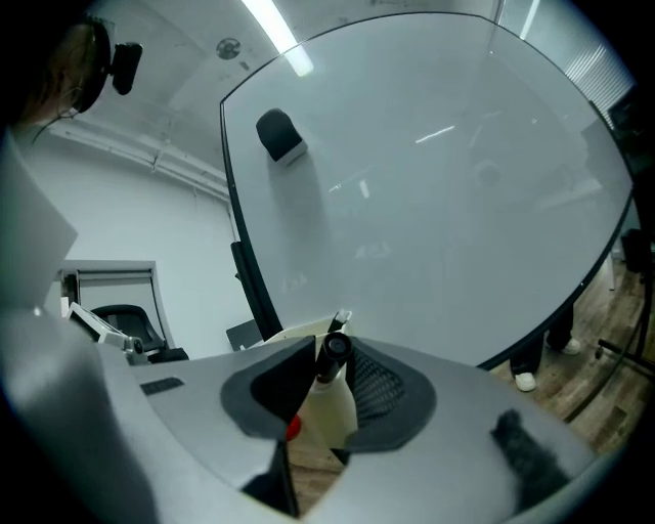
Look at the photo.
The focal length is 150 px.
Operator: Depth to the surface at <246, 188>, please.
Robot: 24 cm.
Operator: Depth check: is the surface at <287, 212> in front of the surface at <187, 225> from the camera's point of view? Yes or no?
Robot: Yes.
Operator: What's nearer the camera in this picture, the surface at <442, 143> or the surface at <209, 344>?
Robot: The surface at <442, 143>.
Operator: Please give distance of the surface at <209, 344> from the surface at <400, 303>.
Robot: 170 cm.
